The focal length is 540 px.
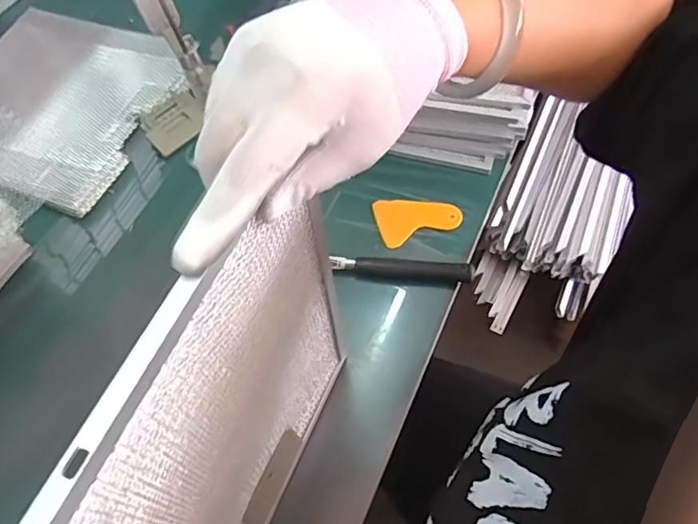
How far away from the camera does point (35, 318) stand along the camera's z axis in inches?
25.84

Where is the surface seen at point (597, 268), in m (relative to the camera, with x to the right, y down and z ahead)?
(0.354, 0.010, 0.768)

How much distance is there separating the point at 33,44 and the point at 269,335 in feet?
2.293

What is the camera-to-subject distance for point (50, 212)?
69.7 centimetres

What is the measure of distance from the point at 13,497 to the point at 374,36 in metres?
0.665

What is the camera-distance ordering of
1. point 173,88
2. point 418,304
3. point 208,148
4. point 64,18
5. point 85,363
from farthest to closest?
point 64,18 → point 173,88 → point 85,363 → point 418,304 → point 208,148

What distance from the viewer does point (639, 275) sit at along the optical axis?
31.8 cm

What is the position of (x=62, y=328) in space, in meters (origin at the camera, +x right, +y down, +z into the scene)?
(-0.356, 0.083, 0.673)

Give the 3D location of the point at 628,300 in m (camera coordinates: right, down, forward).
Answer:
(0.165, 0.023, 0.320)

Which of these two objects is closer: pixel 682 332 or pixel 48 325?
pixel 682 332

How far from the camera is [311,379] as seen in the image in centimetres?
52.6

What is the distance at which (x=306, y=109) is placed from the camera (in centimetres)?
22.5

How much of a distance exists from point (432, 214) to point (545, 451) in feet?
1.320

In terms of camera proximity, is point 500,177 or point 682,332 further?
point 500,177

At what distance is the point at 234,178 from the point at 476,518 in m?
0.233

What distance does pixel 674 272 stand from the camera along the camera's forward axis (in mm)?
287

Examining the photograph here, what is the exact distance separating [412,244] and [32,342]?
518 mm

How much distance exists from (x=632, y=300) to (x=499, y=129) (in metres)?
0.389

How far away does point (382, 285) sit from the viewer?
626mm

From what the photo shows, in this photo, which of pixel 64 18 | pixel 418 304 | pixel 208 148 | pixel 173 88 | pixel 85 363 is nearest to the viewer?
pixel 208 148

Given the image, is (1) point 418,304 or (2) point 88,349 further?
(2) point 88,349

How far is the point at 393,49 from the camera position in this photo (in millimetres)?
247

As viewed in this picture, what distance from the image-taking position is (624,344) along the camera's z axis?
0.992 ft
